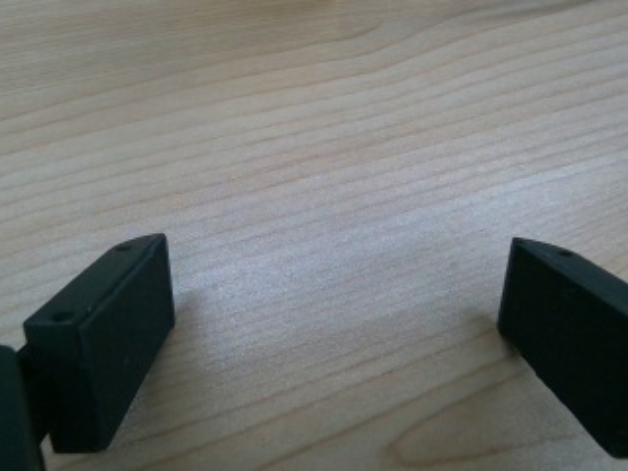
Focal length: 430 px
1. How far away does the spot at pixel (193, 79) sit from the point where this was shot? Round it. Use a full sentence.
Measured from the camera, the spot at pixel (193, 79) is 14 centimetres away.
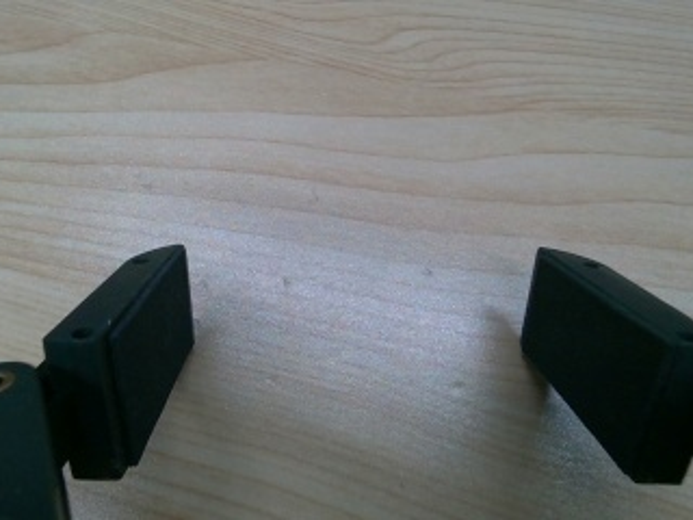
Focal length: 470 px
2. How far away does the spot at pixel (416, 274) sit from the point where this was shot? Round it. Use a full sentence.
Measured from the camera, the spot at pixel (416, 274) is 12 centimetres away.
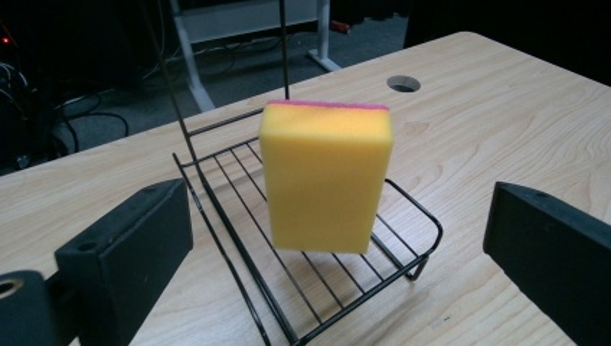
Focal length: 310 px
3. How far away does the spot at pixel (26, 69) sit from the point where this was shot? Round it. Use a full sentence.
Measured from the camera, the spot at pixel (26, 69) is 134 centimetres away.
